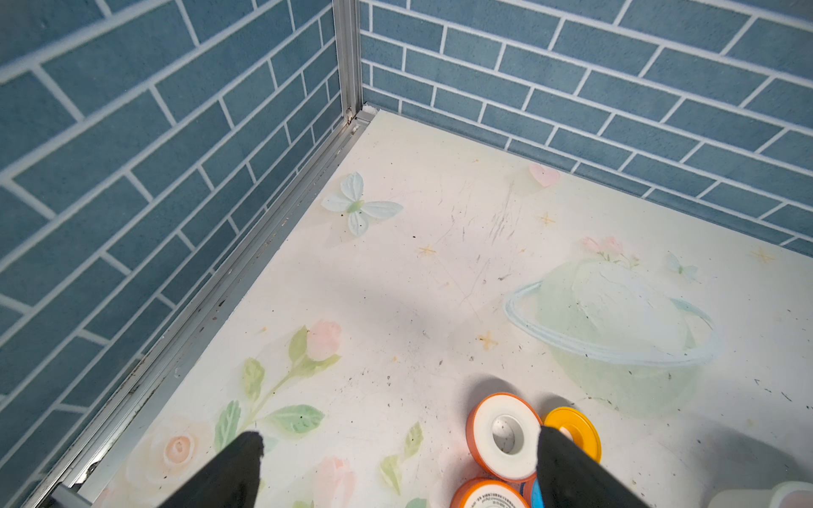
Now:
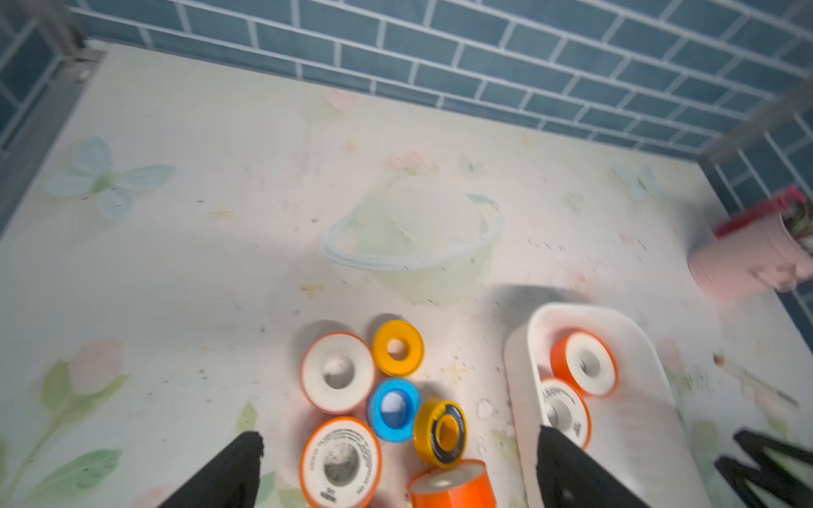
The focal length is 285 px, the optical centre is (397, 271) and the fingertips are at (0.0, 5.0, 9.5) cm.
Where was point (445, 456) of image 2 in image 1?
out of view
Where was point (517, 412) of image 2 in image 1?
out of view
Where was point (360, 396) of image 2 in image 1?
[526, 471]
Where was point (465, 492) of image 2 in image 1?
out of view
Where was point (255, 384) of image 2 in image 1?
[426, 408]
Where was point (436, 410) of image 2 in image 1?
out of view
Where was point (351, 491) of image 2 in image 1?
out of view
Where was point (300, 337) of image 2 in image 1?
[470, 382]
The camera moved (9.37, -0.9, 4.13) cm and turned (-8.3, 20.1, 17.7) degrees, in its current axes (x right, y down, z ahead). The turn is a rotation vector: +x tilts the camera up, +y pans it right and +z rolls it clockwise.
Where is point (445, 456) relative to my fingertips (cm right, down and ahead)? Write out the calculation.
Same point in image 1: out of view, so can't triangulate
Estimated depth ≈ 26.3 cm
Right of the camera ≈ 4.4 cm
Down from the camera ≈ 15.9 cm
From the fingertips = (right, down, depth) − fingertips = (4.4, 15.9, 26.3) − (0.0, 5.0, 9.5) = (4.4, 10.9, 16.8) cm
Is that point where the fingertips would close? no
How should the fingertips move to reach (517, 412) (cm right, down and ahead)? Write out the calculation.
Same point in image 1: out of view, so can't triangulate
Estimated depth ≈ 30.1 cm
Right of the camera ≈ 12.7 cm
Down from the camera ≈ 13.9 cm
From the fingertips = (right, down, depth) − fingertips = (12.7, 13.9, 30.1) − (0.0, 5.0, 9.5) = (12.7, 8.9, 20.6) cm
Is that point where the fingertips would close? no
